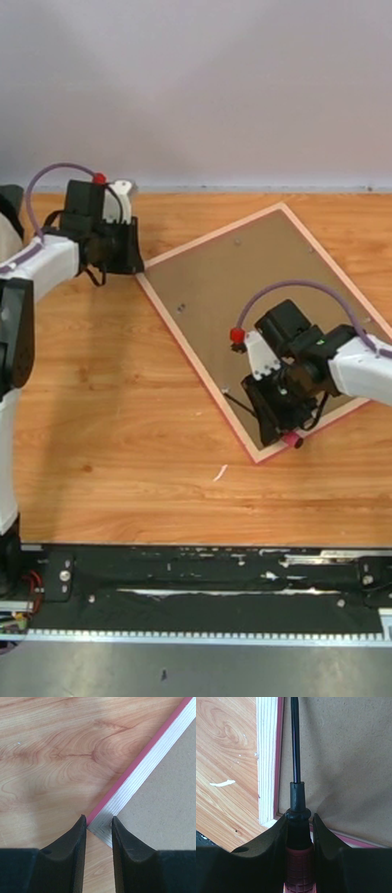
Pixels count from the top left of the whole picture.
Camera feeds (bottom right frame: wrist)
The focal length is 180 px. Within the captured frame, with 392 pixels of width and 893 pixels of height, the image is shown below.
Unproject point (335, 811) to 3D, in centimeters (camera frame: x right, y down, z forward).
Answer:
(3.6, 1.4, 14.8)

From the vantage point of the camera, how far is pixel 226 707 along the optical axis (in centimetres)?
13.7

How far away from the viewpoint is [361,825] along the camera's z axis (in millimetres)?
145

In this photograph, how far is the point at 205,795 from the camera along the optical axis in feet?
0.669

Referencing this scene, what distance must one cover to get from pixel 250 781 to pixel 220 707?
0.210 feet

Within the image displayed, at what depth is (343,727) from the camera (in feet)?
0.365

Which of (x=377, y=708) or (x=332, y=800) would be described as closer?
(x=377, y=708)

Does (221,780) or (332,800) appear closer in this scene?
(332,800)

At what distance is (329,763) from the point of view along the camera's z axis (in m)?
0.128

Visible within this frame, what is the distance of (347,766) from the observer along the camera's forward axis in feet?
0.406

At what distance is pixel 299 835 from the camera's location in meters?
0.107

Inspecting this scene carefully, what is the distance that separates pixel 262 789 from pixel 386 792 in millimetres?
106

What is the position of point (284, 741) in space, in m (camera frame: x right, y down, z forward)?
(-0.007, -0.040, 0.133)

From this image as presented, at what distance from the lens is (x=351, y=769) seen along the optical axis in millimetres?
124

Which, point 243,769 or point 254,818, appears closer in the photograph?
point 243,769

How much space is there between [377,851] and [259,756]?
133mm

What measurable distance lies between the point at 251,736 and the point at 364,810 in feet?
0.354
